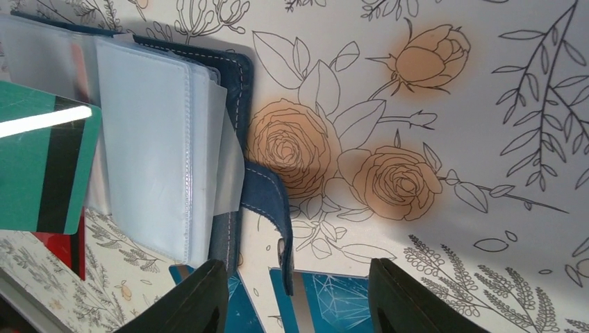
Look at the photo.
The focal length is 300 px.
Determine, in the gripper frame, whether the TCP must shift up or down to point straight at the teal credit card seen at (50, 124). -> up
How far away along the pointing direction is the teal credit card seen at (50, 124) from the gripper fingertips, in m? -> approx. 0.056 meters
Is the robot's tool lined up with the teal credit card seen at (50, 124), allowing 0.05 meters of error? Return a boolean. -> false
